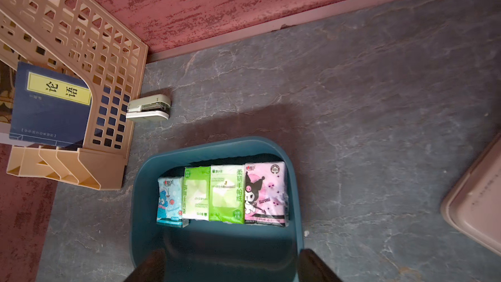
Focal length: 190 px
1. So is the blue book left of the fingers, or right of them? Reply in plain English.
Left, that's it.
2. Would the gripper still be short of the blue book after advancing 28 in in the direction it points?
no
